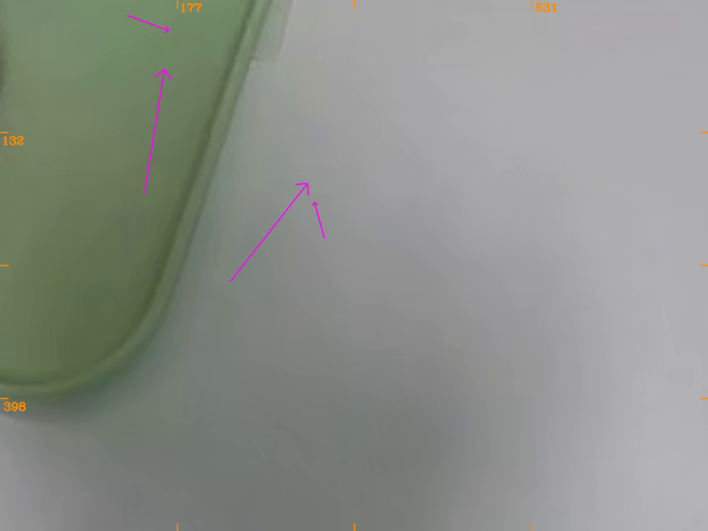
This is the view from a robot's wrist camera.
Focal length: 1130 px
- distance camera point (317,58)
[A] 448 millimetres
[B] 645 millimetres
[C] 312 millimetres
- C
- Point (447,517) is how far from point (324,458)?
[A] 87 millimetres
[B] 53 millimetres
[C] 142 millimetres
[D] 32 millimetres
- D
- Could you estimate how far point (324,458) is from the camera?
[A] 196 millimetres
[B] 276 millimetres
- B
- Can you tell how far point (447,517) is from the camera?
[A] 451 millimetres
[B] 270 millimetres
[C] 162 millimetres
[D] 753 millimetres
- B
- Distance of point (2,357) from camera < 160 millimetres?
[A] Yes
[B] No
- B
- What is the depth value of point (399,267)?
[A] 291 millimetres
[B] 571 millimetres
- A
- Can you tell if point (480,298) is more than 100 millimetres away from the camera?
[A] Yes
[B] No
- A
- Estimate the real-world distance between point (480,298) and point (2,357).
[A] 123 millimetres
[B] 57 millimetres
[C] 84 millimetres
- A
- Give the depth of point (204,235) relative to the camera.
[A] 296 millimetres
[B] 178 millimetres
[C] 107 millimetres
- A
